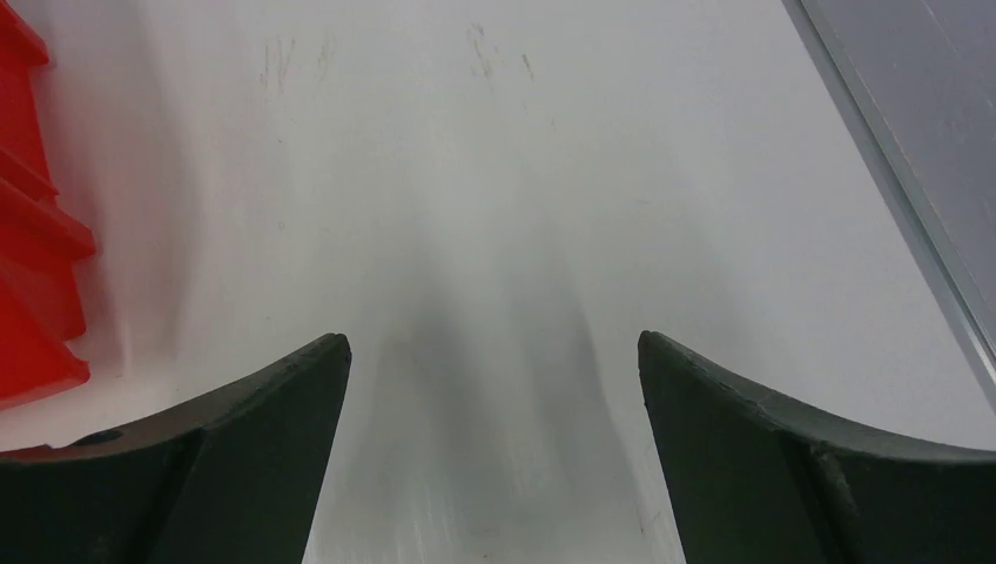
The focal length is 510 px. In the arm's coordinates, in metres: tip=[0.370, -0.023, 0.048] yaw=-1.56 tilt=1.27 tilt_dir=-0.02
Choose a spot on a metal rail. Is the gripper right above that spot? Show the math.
Metal rail: at (904, 199)
Going straight down, the gripper lands at: (478, 368)
Gap right in the picture ≈ 0.225 m
Gap up in the picture ≈ 0.101 m
Picture right, in the arm's axes = (cos(yaw), sin(yaw)) = (cos(-1.56), sin(-1.56)) = (0.011, -1.000)
Picture up, in the arm's axes = (-sin(yaw), cos(yaw)) = (1.000, 0.011)
Move = gap right × picture right + gap up × picture up = 0.225 × (0.011, -1.000) + 0.101 × (1.000, 0.011) = (0.103, -0.224) m
Target = tip + move = (0.370, -0.023) + (0.103, -0.224) = (0.473, -0.247) m
Distance to move = √(0.103² + (-0.224)²) = 0.247 m
Lined up (within 0.02 m)? 0.247 ≥ 0.02, so no
